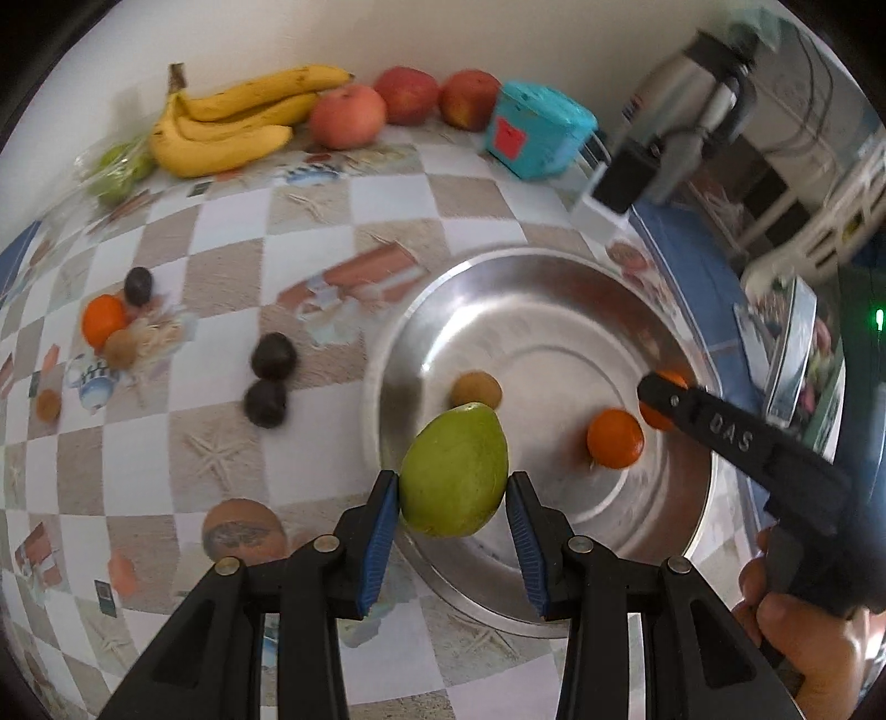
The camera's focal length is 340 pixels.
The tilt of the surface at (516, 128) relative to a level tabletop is 86°.
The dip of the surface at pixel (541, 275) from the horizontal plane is 57°.
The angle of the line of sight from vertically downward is 26°.
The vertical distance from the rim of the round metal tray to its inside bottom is 3 cm.
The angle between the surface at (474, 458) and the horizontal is 10°.
